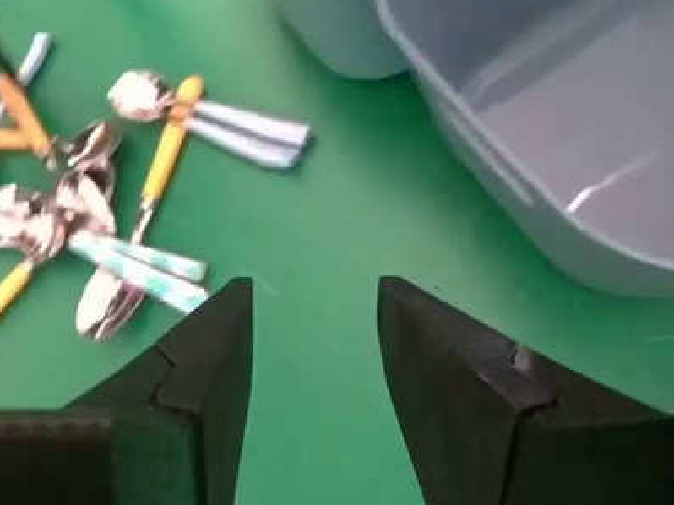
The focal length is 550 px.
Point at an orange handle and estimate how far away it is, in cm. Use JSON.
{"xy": [12, 93], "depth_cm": 40.2}
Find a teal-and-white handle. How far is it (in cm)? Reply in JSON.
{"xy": [286, 132], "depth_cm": 34.0}
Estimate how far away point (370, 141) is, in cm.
32.8
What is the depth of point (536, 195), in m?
0.18
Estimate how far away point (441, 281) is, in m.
0.28
